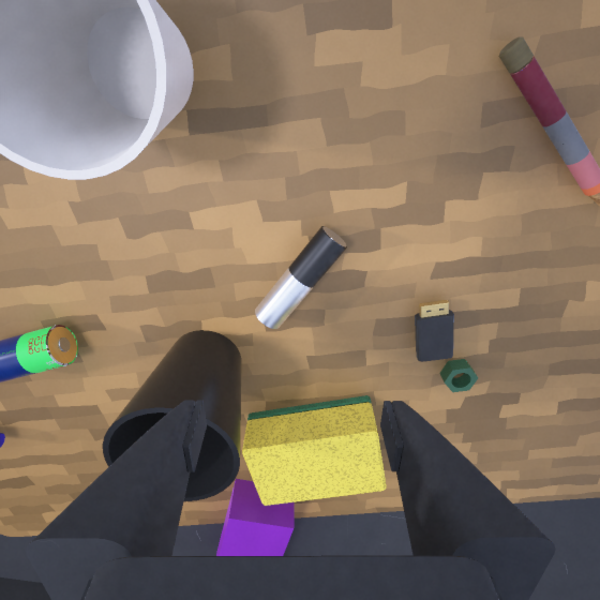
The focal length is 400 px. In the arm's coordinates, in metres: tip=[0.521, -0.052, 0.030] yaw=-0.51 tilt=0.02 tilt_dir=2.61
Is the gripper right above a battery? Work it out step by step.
Battery: pixel (300, 278)
Where the gripper would land: (297, 288)
Offset right in the image ≈ 0.002 m
Offset up in the image ≈ 0.005 m
Image right, in the arm's axes = (cos(yaw), sin(yaw)) = (cos(-0.51), sin(-0.51)) = (0.873, -0.488)
Image up, in the arm's axes = (-sin(yaw), cos(yaw)) = (0.488, 0.873)
Move = offset right × image right + offset up × image up = 0.002 × (0.873, -0.488) + 0.005 × (0.488, 0.873) = (0.004, 0.003) m
Target = tip + move = (0.521, -0.052) + (0.004, 0.003) = (0.525, -0.049) m
Length of the move = √(0.004² + 0.003²) = 0.005 m
Lined up (within 0.02 m)? 0.005 < 0.02, so yes
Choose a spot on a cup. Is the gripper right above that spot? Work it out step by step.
Cup: pixel (191, 378)
Where the gripper would land: (297, 288)
Offset right in the image ≈ -0.054 m
Offset up in the image ≈ -0.035 m
Image right, in the arm's axes = (cos(yaw), sin(yaw)) = (cos(-0.51), sin(-0.51)) = (0.873, -0.488)
Image up, in the arm's axes = (-sin(yaw), cos(yaw)) = (0.488, 0.873)
Move = offset right × image right + offset up × image up = -0.054 × (0.873, -0.488) + (-0.035) × (0.488, 0.873) = (-0.064, -0.004) m
Target = tip + move = (0.521, -0.052) + (-0.064, -0.004) = (0.457, -0.056) m
Length of the move = √((-0.064)² + (-0.004)²) = 0.064 m
Lined up (within 0.02 m)? 0.064 ≥ 0.02, so no
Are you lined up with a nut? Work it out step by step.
Nut: pixel (460, 380)
Where the gripper would land: (297, 288)
Offset right in the image ≈ 0.111 m
Offset up in the image ≈ -0.076 m
Image right, in the arm's axes = (cos(yaw), sin(yaw)) = (cos(-0.51), sin(-0.51)) = (0.873, -0.488)
Image up, in the arm's axes = (-sin(yaw), cos(yaw)) = (0.488, 0.873)
Move = offset right × image right + offset up × image up = 0.111 × (0.873, -0.488) + (-0.076) × (0.488, 0.873) = (0.060, -0.121) m
Target = tip + move = (0.521, -0.052) + (0.060, -0.121) = (0.581, -0.173) m
Length of the move = √(0.060² + (-0.121)²) = 0.135 m
Lined up (within 0.02 m)? 0.135 ≥ 0.02, so no
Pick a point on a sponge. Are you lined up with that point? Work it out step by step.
Sponge: pixel (314, 451)
Where the gripper would land: (297, 288)
Offset right in the image ≈ 0.012 m
Offset up in the image ≈ -0.110 m
Image right, in the arm's axes = (cos(yaw), sin(yaw)) = (cos(-0.51), sin(-0.51)) = (0.873, -0.488)
Image up, in the arm's axes = (-sin(yaw), cos(yaw)) = (0.488, 0.873)
Move = offset right × image right + offset up × image up = 0.012 × (0.873, -0.488) + (-0.110) × (0.488, 0.873) = (-0.043, -0.102) m
Target = tip + move = (0.521, -0.052) + (-0.043, -0.102) = (0.478, -0.154) m
Length of the move = √((-0.043)² + (-0.102)²) = 0.111 m
Lined up (within 0.02 m)? 0.111 ≥ 0.02, so no
